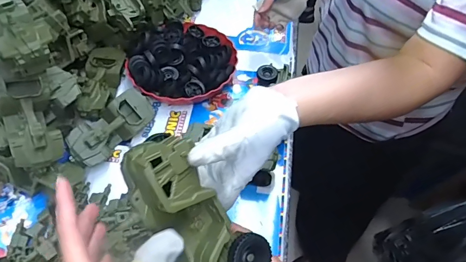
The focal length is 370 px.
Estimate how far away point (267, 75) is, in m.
0.773
